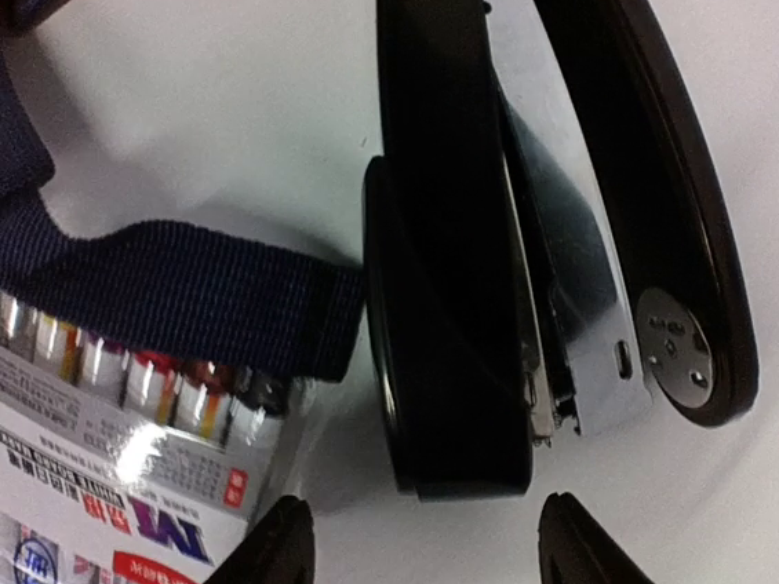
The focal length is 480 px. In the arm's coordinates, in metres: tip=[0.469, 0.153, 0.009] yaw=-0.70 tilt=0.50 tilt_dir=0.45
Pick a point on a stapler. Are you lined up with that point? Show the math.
Stapler: pixel (552, 222)
Where the gripper would land: (431, 494)
Gap right in the picture ≈ 0.017 m
Gap up in the picture ≈ 0.060 m
Picture right, in the arm's axes = (cos(yaw), sin(yaw)) = (cos(-0.70), sin(-0.70)) = (0.765, -0.644)
Picture up, in the arm's axes = (-sin(yaw), cos(yaw)) = (0.644, 0.765)
Move = gap right * picture right + gap up * picture up = 0.017 * (0.765, -0.644) + 0.060 * (0.644, 0.765) = (0.052, 0.035) m
Target = tip + move = (0.469, 0.153) + (0.052, 0.035) = (0.521, 0.188) m
Distance to move = sqrt(0.052^2 + 0.035^2) = 0.063 m
Lined up (within 0.02 m)? 0.063 >= 0.02, so no
